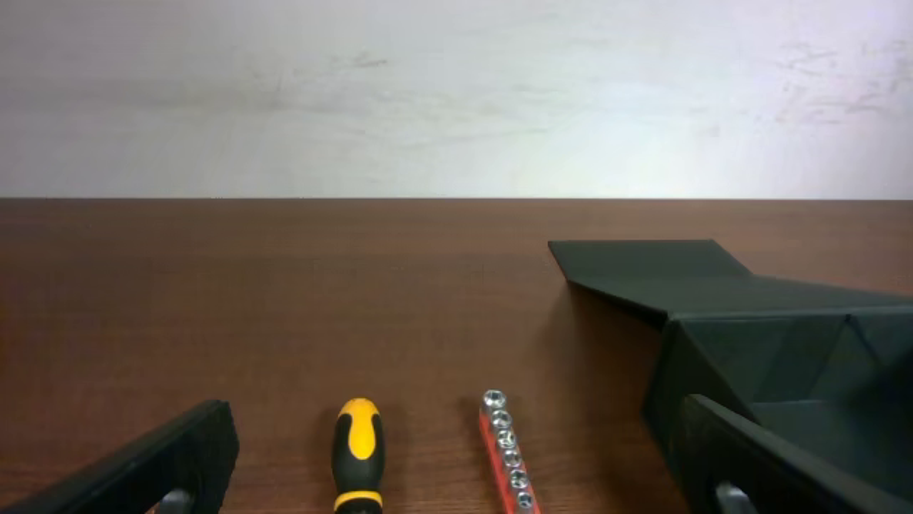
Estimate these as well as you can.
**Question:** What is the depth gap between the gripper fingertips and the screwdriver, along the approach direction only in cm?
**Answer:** 10.0 cm

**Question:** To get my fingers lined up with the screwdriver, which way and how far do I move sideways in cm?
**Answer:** Left: 5.2 cm

